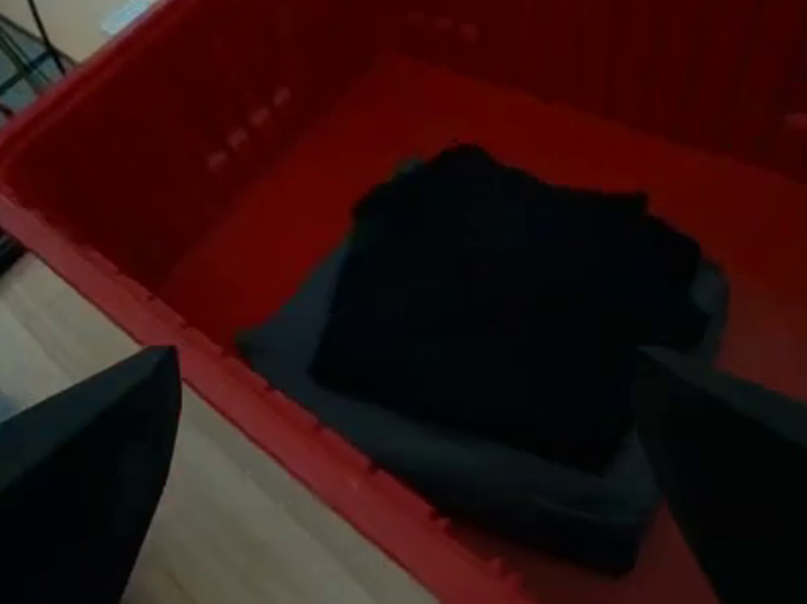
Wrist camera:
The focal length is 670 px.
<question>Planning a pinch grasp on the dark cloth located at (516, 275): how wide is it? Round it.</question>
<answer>9in.</answer>
